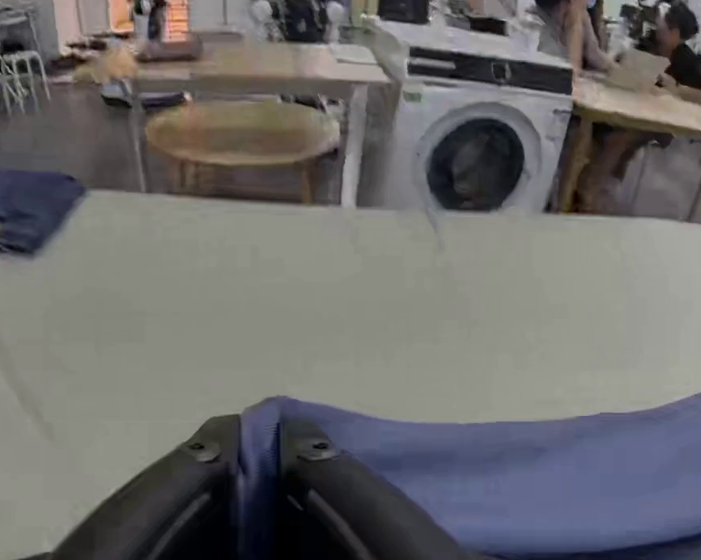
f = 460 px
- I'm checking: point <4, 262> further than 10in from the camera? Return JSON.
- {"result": true}
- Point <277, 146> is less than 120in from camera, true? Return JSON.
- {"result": true}
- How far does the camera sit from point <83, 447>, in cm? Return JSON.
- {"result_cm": 42.1}
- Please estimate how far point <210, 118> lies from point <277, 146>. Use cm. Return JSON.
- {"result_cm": 39.2}
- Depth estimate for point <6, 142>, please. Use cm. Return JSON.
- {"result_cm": 236.6}
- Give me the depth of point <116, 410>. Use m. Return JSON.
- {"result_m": 0.469}
